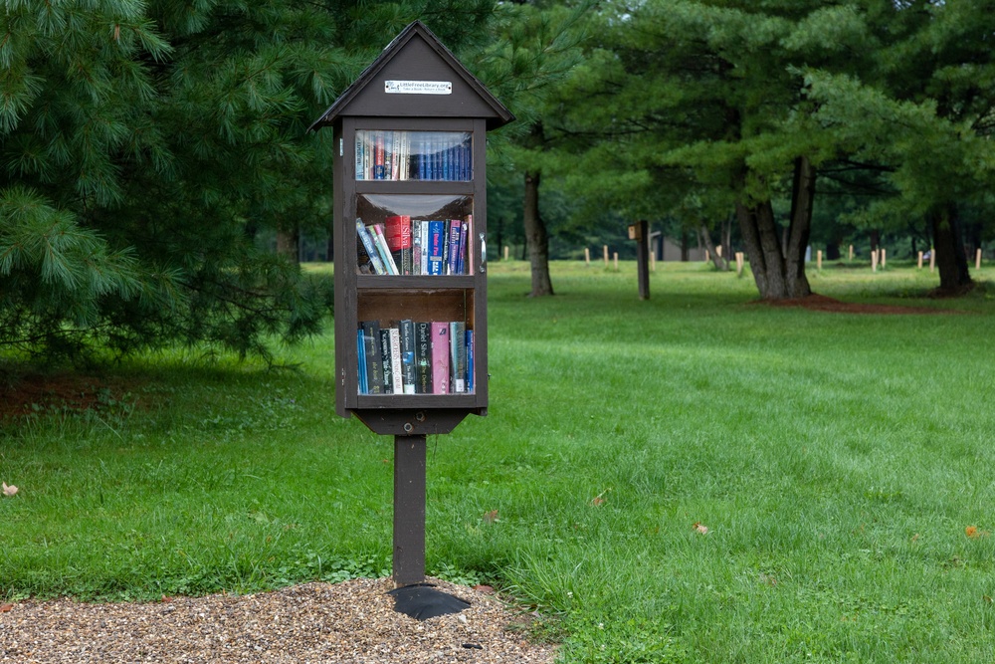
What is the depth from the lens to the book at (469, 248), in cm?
418.8
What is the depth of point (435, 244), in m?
4.168
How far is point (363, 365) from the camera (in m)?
4.152
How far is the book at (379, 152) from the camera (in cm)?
417.2
